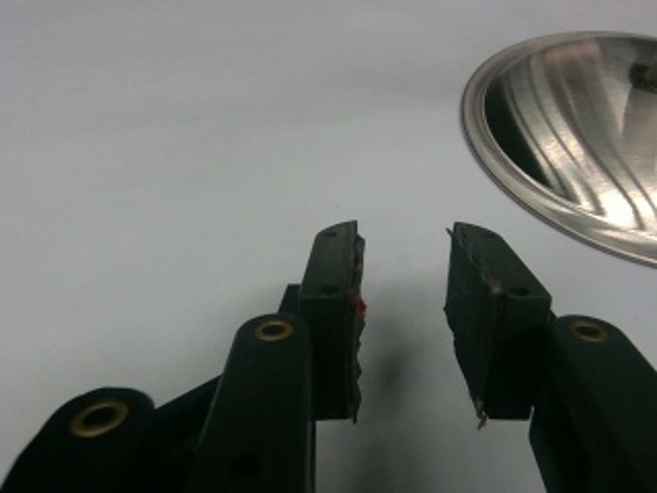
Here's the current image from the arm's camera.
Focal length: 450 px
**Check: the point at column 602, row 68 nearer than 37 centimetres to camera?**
yes

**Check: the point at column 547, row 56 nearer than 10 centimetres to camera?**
no

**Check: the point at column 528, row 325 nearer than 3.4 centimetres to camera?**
no

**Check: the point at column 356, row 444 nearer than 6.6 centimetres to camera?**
no

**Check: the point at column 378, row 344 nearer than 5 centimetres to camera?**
no

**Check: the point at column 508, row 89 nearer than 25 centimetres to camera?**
yes

